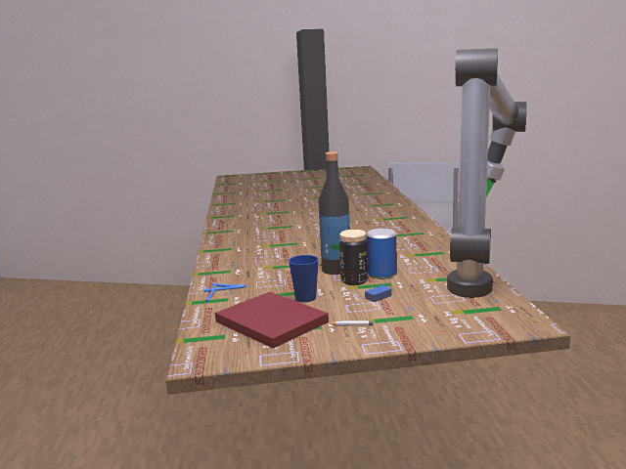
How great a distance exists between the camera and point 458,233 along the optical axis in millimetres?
1301

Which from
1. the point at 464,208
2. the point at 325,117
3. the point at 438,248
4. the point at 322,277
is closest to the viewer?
the point at 464,208

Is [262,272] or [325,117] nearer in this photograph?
[262,272]

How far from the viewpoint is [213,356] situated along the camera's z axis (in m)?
1.117

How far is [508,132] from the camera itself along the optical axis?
60.50 inches

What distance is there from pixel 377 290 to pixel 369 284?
87 millimetres

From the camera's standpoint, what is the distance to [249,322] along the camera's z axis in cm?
119.5

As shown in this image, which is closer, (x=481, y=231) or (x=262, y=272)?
(x=481, y=231)

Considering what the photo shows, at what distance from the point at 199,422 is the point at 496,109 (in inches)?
71.89

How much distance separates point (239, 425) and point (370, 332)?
60.14 inches

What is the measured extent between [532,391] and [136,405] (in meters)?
1.769

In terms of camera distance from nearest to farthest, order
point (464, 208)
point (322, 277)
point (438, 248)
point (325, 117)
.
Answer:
point (464, 208) → point (322, 277) → point (438, 248) → point (325, 117)

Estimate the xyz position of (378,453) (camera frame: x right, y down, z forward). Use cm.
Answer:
(24.9, 84.1, 226.9)

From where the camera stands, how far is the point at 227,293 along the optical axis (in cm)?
141.1

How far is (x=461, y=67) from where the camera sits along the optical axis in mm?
1230

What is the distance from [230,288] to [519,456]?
1422mm

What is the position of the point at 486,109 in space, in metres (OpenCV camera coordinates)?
(0.369, -0.265, 1.247)

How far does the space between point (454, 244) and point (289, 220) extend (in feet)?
2.701

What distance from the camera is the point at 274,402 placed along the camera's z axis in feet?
8.731

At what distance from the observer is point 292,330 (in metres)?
1.158

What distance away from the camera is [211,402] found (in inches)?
106.09

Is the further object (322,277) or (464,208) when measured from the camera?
(322,277)

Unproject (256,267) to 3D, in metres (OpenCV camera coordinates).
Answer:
(-0.147, 0.086, 1.578)
